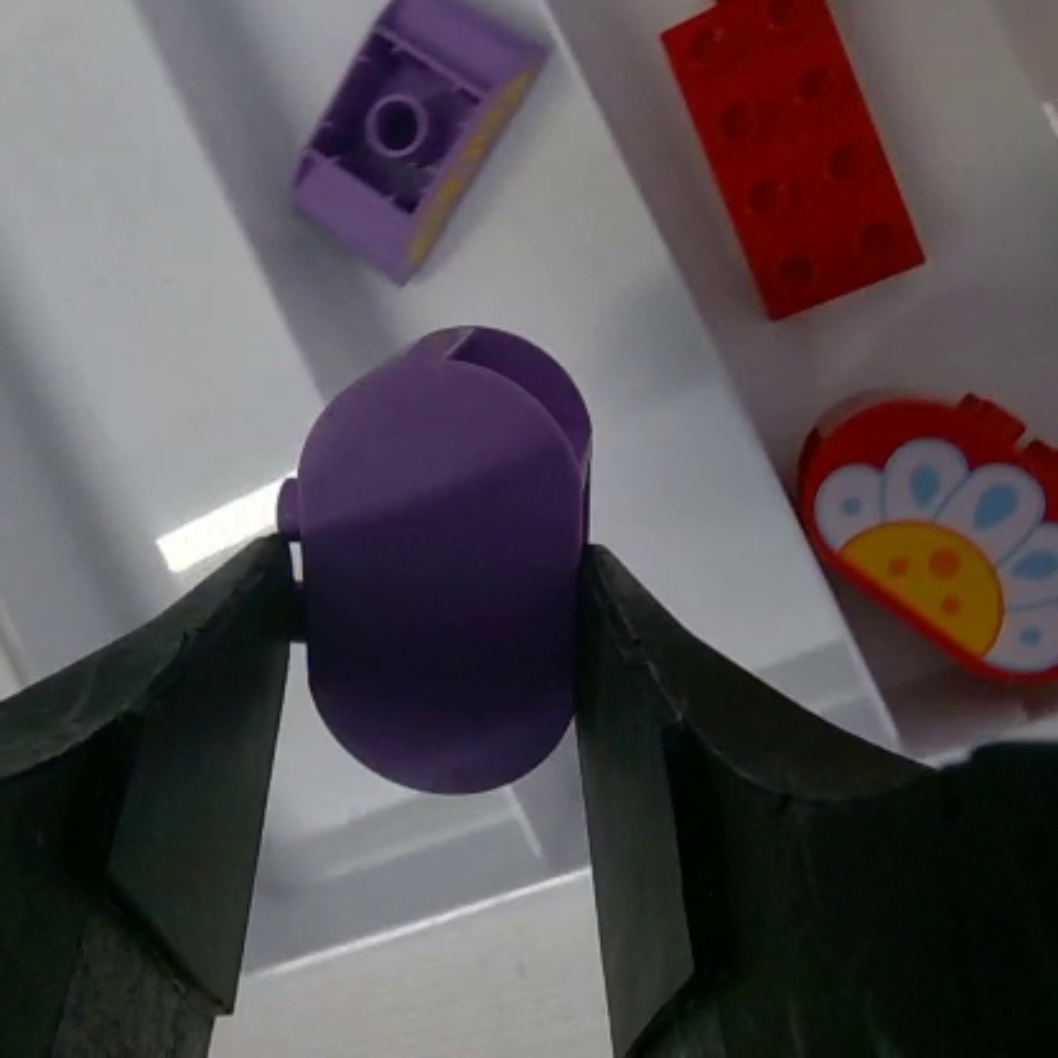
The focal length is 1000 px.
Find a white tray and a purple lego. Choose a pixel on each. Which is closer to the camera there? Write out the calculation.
White tray: pixel (36, 105), depth ≈ 26.5 cm
Purple lego: pixel (438, 80), depth ≈ 21.6 cm
Comparison: 21.6 < 26.5
Closer to the camera: purple lego
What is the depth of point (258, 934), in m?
0.261
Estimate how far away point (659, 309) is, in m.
0.228
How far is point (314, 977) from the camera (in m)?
0.286
